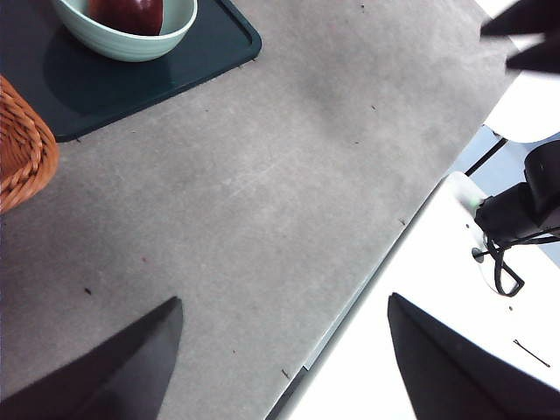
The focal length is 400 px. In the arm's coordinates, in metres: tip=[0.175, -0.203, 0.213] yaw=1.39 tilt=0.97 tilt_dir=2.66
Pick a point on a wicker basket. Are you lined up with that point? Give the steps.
Wicker basket: at (28, 144)
Spot straight below the gripper: (176, 390)
Error right in the picture: about -0.119 m
Error up in the picture: about 0.121 m
Picture right, in the arm's axes = (cos(yaw), sin(yaw)) = (cos(1.39), sin(1.39)) = (0.180, 0.984)
Picture up, in the arm's axes = (-sin(yaw), cos(yaw)) = (-0.984, 0.180)
Move = error right * picture right + error up * picture up = -0.119 * (0.180, 0.984) + 0.121 * (-0.984, 0.180) = (-0.140, -0.095) m
Goal = tip + move = (0.175, -0.203) + (-0.140, -0.095) = (0.035, -0.298) m
Distance to move = sqrt((-0.140)^2 + (-0.095)^2) = 0.169 m
Lined up (within 0.02 m)? 0.169 >= 0.02, so no
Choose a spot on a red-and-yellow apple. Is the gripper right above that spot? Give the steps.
Red-and-yellow apple: at (131, 17)
Spot straight below the gripper: (176, 390)
Error right in the picture: about -0.089 m
Error up in the picture: about 0.275 m
Picture right, in the arm's axes = (cos(yaw), sin(yaw)) = (cos(1.39), sin(1.39)) = (0.180, 0.984)
Picture up, in the arm's axes = (-sin(yaw), cos(yaw)) = (-0.984, 0.180)
Move = error right * picture right + error up * picture up = -0.089 * (0.180, 0.984) + 0.275 * (-0.984, 0.180) = (-0.287, -0.038) m
Goal = tip + move = (0.175, -0.203) + (-0.287, -0.038) = (-0.112, -0.241) m
Distance to move = sqrt((-0.287)^2 + (-0.038)^2) = 0.290 m
Lined up (within 0.02 m)? 0.290 >= 0.02, so no
